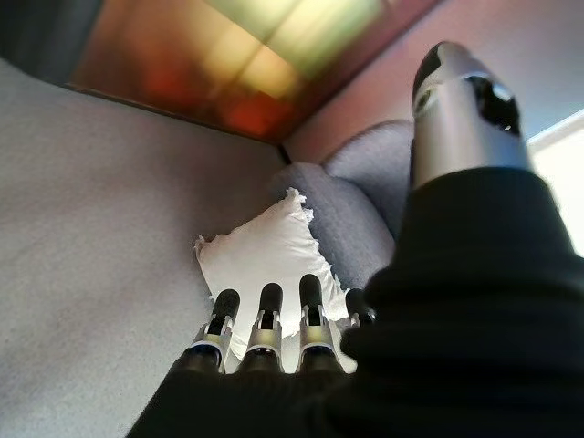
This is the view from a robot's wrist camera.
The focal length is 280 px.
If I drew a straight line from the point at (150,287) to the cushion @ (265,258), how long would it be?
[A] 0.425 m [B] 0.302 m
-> B
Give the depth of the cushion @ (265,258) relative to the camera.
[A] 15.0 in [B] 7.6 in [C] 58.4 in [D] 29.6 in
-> D
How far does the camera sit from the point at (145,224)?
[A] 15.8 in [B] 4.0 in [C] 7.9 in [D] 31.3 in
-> D
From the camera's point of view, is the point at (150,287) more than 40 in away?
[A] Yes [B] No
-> B
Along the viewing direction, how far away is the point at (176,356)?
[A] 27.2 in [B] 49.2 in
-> A
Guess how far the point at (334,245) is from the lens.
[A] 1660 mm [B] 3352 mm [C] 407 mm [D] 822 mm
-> D
